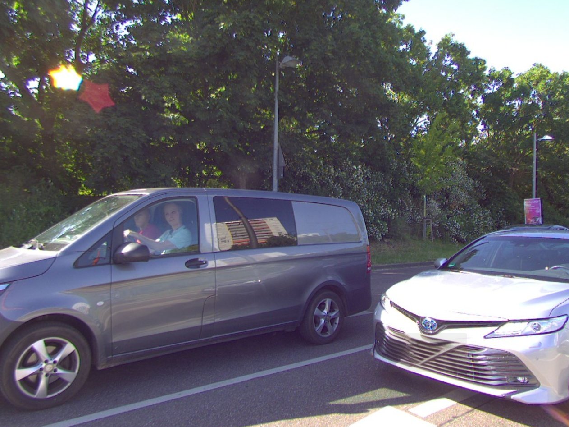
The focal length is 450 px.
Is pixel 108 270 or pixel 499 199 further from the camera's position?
pixel 499 199

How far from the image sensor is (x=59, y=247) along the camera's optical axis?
3849 mm

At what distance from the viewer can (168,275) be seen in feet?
13.9

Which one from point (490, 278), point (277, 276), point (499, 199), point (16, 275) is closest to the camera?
point (16, 275)

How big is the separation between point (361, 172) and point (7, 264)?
21.1m

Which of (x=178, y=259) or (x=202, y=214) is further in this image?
(x=202, y=214)

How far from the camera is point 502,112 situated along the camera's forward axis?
29.0 metres

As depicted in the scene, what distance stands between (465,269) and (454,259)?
1.14ft

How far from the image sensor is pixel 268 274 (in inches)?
198

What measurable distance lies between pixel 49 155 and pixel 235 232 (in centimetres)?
1521

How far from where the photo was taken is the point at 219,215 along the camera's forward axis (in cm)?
479

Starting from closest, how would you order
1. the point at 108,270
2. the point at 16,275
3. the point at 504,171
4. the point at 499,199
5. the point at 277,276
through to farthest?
the point at 16,275 → the point at 108,270 → the point at 277,276 → the point at 499,199 → the point at 504,171

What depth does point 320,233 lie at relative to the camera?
18.4 ft

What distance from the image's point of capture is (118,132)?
38.7 feet

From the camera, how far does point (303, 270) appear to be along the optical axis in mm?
5311

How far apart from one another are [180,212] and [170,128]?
28.9ft

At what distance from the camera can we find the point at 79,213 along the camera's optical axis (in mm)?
5287

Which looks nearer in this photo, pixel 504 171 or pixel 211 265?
pixel 211 265

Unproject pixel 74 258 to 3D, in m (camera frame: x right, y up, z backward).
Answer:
(-1.81, -0.38, -3.84)

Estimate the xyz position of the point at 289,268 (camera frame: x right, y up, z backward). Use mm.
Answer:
(65, -615, -5175)

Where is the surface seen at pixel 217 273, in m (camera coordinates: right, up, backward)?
(-0.69, -0.59, -4.56)

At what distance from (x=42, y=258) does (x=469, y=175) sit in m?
28.7

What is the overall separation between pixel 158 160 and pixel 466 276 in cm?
1169
